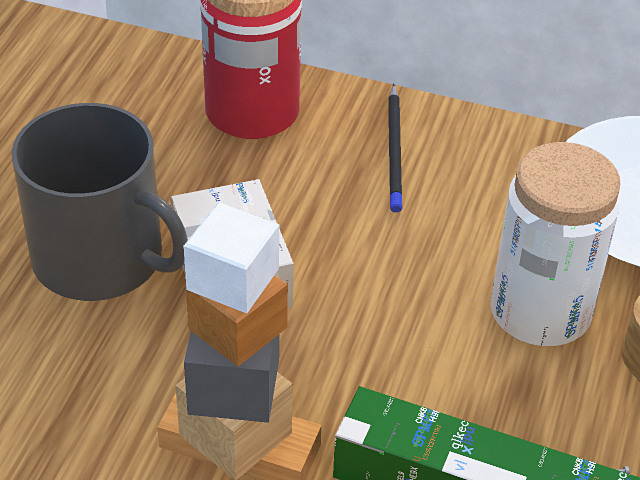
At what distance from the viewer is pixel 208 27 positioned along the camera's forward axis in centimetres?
99.6

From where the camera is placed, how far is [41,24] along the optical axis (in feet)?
3.78

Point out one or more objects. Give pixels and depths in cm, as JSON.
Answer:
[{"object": "mug", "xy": [98, 225], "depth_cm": 89.2}, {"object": "pen", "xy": [395, 151], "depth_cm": 104.1}]

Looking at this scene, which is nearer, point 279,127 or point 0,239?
point 0,239

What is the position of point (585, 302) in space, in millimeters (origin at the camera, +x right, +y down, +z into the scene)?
(170, 40, 895)

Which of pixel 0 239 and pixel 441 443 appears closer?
pixel 441 443

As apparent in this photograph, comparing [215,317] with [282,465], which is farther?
[282,465]

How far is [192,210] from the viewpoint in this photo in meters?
0.94

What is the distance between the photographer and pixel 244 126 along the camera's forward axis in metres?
1.04

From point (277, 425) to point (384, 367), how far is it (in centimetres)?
11.1

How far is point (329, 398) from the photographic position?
2.917ft

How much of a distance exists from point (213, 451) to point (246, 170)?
27.9 centimetres

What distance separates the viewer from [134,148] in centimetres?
94.6

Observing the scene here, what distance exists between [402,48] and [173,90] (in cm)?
43.2

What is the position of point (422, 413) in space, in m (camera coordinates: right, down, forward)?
(0.061, 0.103, 0.827)

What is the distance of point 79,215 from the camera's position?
0.88 m

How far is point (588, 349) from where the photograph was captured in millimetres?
923

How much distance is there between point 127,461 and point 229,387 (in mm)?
119
